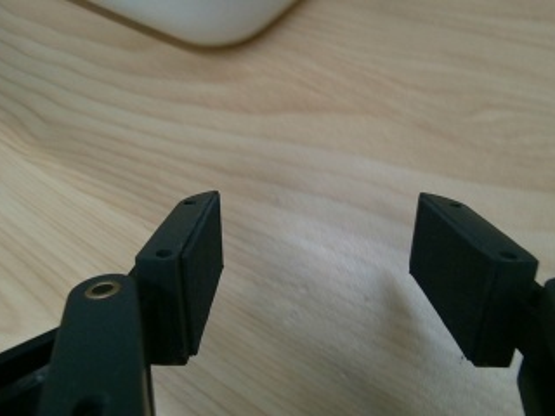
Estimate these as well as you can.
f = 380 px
Question: Find the depth of pixel (526, 52). (Unit: metres) No need to be exact.
Answer: ~0.16 meters

Question: Measure how far pixel (316, 255) and pixel (380, 188) are from each other. (Unit: metres) No need to be exact.
Answer: ~0.03 meters

Question: How far off is pixel (460, 387) from whoever took this picture? (Unit: metres) No need to be exact.
Answer: ~0.10 meters

Question: How far does pixel (316, 255) lie from the point of view of this shot? (Unit: metres) No need to be exact.
Answer: ~0.12 meters

Question: I want to know how far pixel (380, 188) is from the camera. (Unit: metres) No need to be exact.
Answer: ~0.13 meters

Question: Please tell me the depth of pixel (443, 44) as seen from the camera. (Unit: metres) No need to be exact.
Answer: ~0.17 meters

Question: i need the depth for pixel (477, 127)
(Unit: metres) No need to be exact.
Answer: ~0.14 meters

Question: Give the depth of pixel (87, 274) relative to the camera. (Unit: metres) No need to be exact.
Answer: ~0.13 meters

